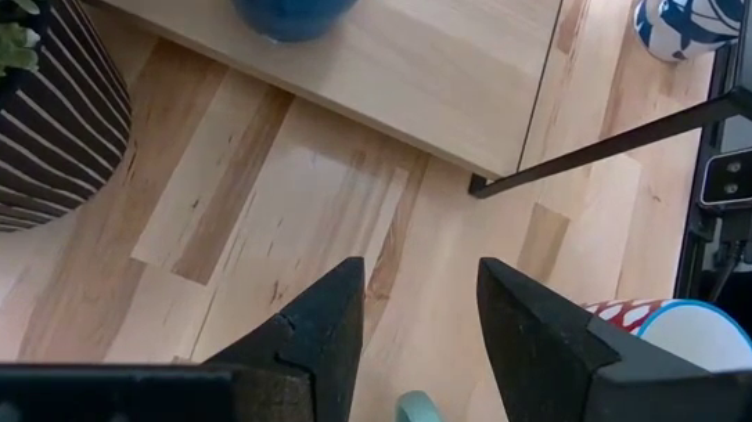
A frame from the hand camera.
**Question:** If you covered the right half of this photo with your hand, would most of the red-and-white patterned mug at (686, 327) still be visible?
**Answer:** no

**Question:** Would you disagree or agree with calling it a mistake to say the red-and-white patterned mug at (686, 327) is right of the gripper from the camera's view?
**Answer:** disagree

